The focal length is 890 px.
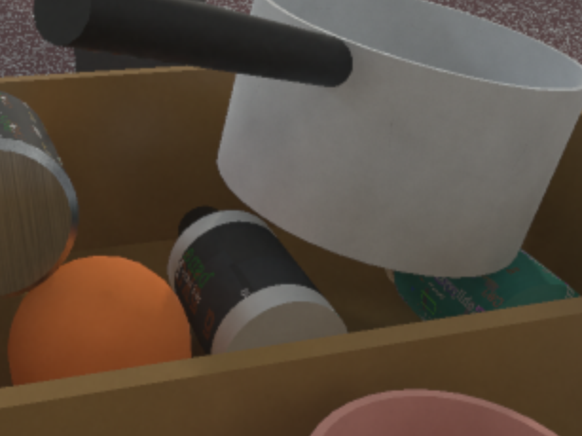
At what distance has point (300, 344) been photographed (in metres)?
0.290

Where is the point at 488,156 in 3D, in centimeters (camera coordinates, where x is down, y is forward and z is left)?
(-2.7, 39.4, -8.5)

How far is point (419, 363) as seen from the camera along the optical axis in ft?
0.995

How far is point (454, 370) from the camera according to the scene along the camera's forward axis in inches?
12.23

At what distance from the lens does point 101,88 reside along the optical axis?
0.521 m

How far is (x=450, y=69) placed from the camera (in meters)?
0.531

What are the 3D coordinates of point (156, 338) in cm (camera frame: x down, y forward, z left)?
(5.1, 38.0, 5.7)

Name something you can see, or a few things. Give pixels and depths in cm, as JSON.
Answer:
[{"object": "pot", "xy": [370, 116], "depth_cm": 38.4}, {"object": "bottle", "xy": [243, 285], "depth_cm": 42.6}]

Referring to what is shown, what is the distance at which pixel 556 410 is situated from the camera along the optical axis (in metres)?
0.339

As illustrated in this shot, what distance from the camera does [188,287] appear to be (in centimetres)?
45.8

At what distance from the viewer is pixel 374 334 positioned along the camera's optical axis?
299 millimetres
